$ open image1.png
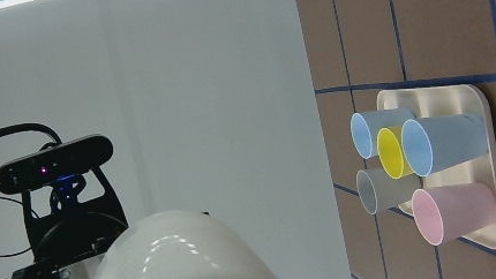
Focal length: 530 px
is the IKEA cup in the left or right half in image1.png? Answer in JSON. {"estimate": "right"}
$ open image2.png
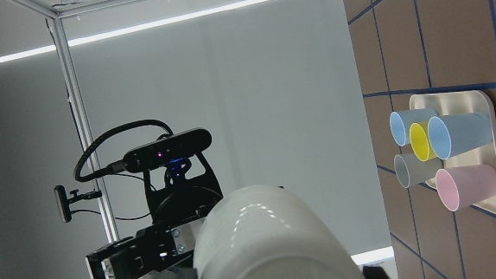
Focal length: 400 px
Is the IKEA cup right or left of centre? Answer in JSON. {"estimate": "right"}
